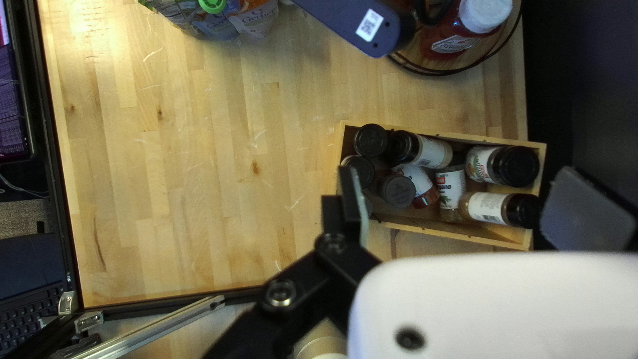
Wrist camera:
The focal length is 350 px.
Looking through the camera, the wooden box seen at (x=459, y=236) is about 49cm away.
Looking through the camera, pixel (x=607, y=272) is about 8cm away.
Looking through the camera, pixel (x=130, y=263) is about 57cm away.
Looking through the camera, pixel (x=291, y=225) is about 58cm away.
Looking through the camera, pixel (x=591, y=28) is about 63cm away.
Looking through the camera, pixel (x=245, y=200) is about 58cm away.
